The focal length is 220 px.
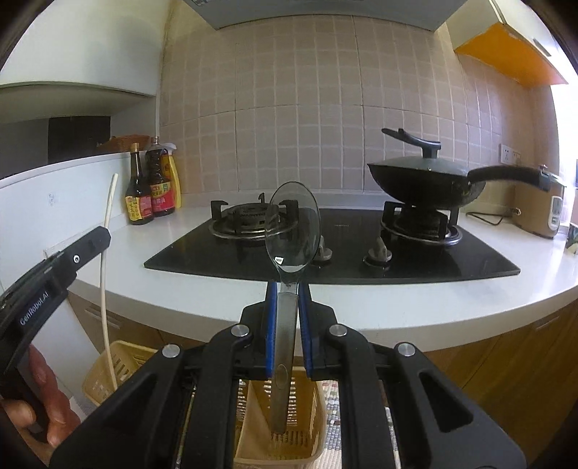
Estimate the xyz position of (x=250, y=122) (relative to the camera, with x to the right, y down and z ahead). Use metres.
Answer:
(-0.131, -0.393, 0.702)

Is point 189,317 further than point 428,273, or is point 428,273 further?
point 428,273

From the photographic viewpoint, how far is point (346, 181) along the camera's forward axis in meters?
0.729

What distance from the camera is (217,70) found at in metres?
0.639

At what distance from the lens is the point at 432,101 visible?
570 millimetres

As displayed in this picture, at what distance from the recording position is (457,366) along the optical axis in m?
0.243

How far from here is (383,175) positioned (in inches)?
16.82

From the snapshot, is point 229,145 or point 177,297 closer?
point 177,297

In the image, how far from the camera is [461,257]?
0.331m

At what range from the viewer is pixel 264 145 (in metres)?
0.726

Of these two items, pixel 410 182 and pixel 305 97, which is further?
pixel 305 97

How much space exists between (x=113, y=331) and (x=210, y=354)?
464 mm

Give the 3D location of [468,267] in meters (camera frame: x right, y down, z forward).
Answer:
(0.317, 0.058, 0.293)

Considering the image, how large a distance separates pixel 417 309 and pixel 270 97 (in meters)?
0.745

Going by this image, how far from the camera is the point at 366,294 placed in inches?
10.52

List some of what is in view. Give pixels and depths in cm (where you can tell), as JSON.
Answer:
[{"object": "metal spoon", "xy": [292, 231]}, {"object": "black gas hob", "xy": [332, 245]}, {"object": "yellow utensil basket", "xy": [310, 407]}, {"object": "lidded black wok", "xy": [426, 184], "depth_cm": 34.8}, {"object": "white countertop", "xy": [202, 288], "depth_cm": 28.8}, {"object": "rice cooker", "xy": [552, 213]}]

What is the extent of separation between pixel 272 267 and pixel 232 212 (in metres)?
0.235

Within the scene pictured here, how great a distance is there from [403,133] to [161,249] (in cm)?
55.1
